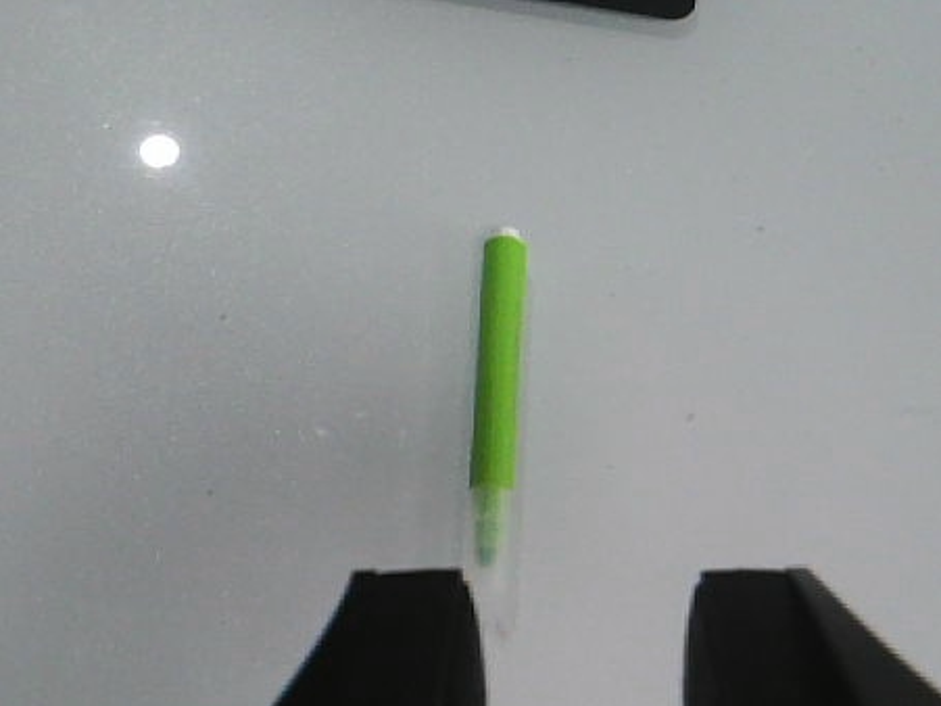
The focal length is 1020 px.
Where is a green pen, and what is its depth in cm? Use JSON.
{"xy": [503, 303], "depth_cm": 37.6}
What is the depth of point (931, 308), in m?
0.408
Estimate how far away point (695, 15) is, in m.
0.433
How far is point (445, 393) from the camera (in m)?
0.368
